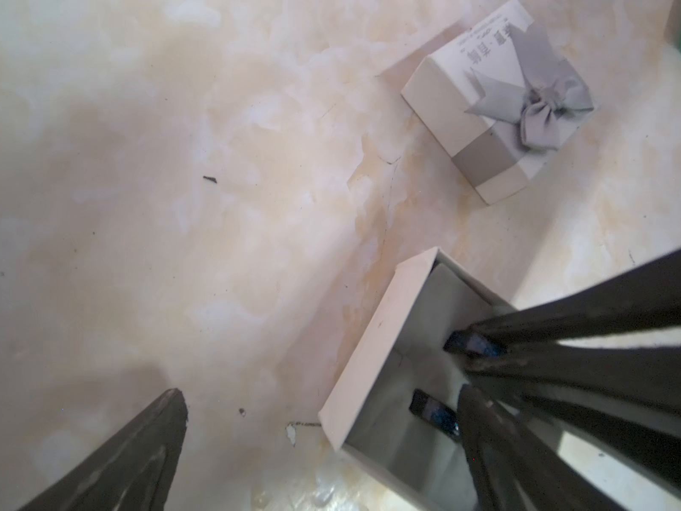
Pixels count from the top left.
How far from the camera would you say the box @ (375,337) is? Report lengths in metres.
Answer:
That's 0.117m.
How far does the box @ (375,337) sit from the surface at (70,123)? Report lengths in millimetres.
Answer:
Approximately 149mm.
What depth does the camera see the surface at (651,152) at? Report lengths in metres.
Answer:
I'd estimate 0.208m.
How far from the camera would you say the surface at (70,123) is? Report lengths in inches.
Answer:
It's about 4.2in away.
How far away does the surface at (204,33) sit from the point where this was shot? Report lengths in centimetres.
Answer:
I'd say 13.0cm.
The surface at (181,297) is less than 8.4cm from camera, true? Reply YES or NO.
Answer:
NO
